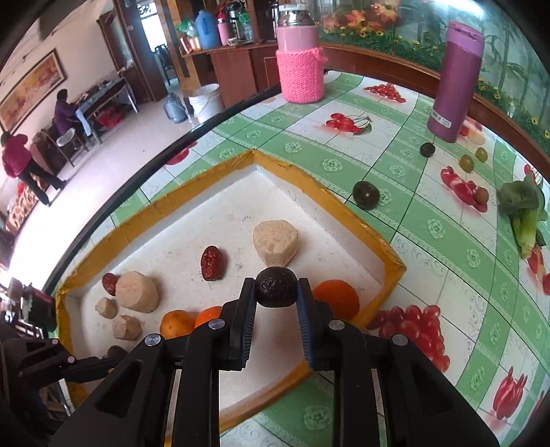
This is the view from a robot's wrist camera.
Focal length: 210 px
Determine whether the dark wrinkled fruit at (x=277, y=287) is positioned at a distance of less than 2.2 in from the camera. no
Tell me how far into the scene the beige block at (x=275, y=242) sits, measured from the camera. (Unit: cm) about 14.9 cm
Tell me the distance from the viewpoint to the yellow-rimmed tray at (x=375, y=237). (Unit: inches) about 5.1 in
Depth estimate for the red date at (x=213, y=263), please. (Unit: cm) about 16.6 cm
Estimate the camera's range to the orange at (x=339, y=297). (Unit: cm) about 12.5 cm
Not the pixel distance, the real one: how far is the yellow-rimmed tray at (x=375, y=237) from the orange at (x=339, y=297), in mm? about 46 mm
